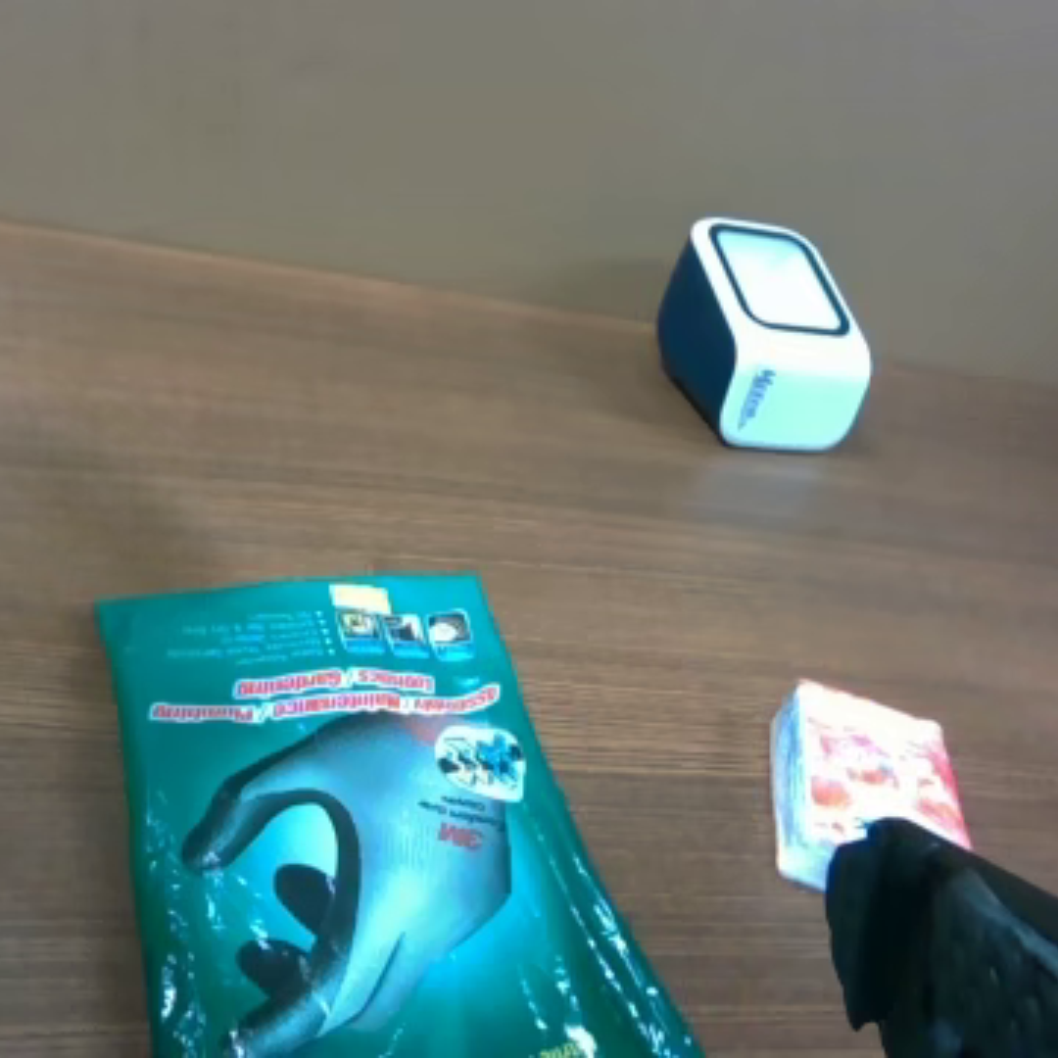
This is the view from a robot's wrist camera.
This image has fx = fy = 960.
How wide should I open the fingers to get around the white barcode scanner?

Around 11.9 cm.

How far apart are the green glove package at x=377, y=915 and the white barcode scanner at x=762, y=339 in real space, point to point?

Around 38.4 cm.

